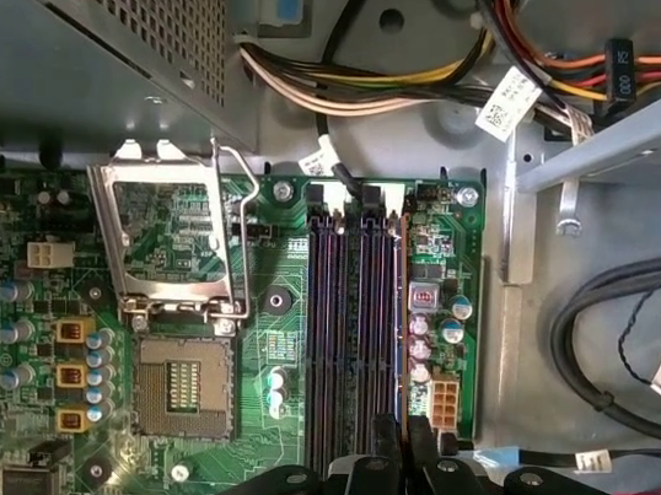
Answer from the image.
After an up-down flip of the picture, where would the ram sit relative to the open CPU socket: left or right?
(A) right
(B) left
A
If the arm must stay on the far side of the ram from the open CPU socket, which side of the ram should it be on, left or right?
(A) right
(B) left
A
